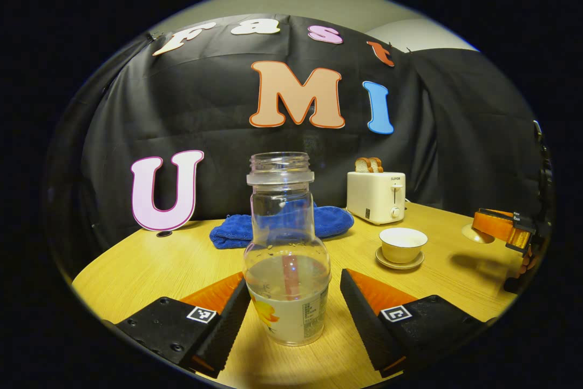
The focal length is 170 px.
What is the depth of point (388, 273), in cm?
22.7
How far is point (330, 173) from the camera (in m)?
0.63
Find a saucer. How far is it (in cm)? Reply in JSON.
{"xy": [416, 262], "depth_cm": 22.0}
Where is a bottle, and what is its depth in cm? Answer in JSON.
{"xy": [286, 272], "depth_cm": 9.2}
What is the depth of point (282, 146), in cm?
56.0
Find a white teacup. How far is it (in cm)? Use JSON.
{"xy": [404, 241], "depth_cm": 27.1}
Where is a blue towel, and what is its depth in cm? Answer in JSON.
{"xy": [231, 235], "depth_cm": 35.6}
